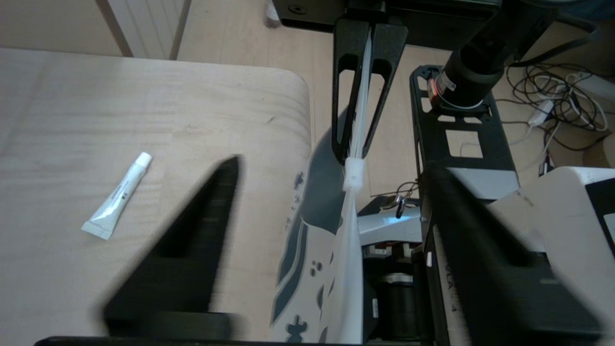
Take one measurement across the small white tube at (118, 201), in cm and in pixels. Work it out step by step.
Real span ≈ 6.7 cm
Edge pixels: (93, 234), (148, 165)
Span in pixels = sqrt((148 - 93)^2 + (234 - 165)^2) = 88 px
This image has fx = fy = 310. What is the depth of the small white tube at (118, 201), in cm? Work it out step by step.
Distance = focal length * real span / span in pixels = 310 * 6.7 / 88 = 23.6 cm
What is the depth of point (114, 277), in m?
0.229
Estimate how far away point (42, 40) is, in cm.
29.8
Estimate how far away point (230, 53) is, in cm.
137.3
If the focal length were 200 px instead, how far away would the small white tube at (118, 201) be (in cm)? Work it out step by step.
Distance = focal length * real span / span in pixels = 200 * 6.7 / 88 = 15.2 cm
